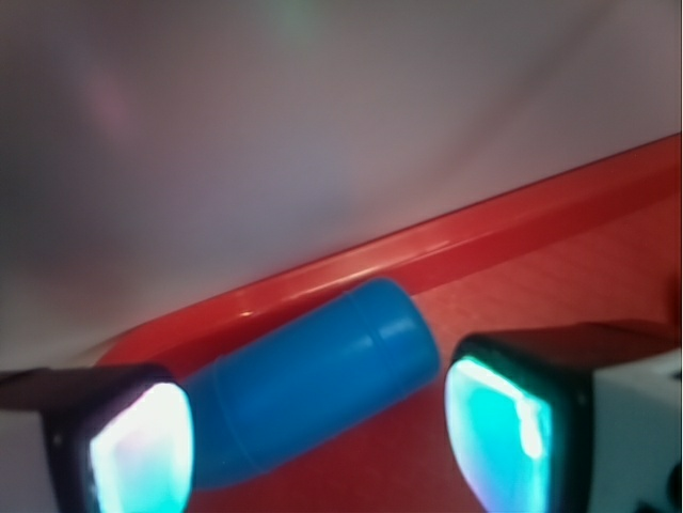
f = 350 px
Which of point (285, 339) and point (653, 268) is at the front, depth-wise?
point (285, 339)

Compute the depth of point (233, 467) in camera coordinates. (in inches)
3.4

I wonder if point (194, 321) is further away from the camera than point (199, 467). True or false?
true

Between point (242, 451) and point (199, 467), what's the distance? (in inches)
0.5

Distance of point (653, 268) relative to point (285, 339)? (in inches)
5.2

Distance of point (367, 377) from the lens? (in inches)
3.5

Please tell me the depth of point (242, 451) as seen from the camera. (in inches)
3.4

